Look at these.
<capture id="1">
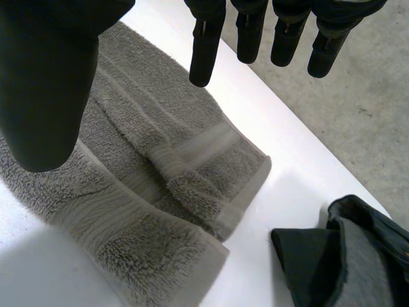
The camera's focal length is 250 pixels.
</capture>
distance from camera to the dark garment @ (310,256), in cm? 24.6
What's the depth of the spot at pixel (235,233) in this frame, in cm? 25.6
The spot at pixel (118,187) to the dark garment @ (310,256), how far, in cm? 19.5
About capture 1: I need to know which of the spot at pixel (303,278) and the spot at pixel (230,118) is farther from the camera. spot at pixel (230,118)
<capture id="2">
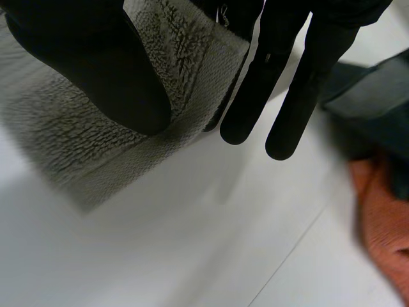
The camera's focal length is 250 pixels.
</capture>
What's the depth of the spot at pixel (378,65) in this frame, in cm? 20.0
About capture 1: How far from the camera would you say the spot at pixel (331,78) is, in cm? 53.2
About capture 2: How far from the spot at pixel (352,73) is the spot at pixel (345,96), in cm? 8.1
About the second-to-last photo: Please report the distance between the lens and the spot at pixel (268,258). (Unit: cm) 26.0
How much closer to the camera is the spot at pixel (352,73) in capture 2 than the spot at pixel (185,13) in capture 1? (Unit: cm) 24.4
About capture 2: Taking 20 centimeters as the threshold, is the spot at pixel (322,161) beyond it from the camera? yes
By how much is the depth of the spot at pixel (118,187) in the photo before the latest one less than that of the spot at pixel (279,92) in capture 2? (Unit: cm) 4.2
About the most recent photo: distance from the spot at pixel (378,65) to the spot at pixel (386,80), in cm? 1.3
